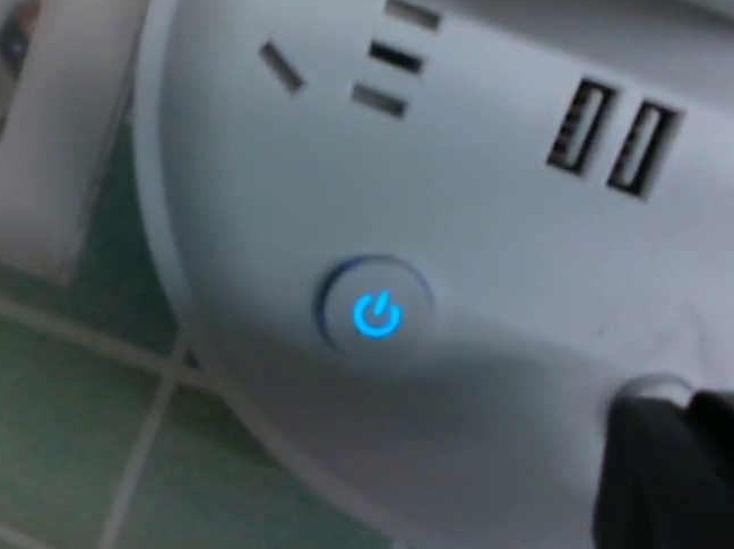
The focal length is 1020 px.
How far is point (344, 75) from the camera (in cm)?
14.0
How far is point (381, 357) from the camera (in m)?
0.146
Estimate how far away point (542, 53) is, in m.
0.138
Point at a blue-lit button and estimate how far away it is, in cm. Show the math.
Location: (374, 304)
Edges: (318, 306), (432, 306)
Size in pixels = 432 - 318 = 114 px
True size ≈ 1.6 cm
Depth = focal length × true size / size in pixels = 1020 × 1.6 / 114 = 14.3 cm
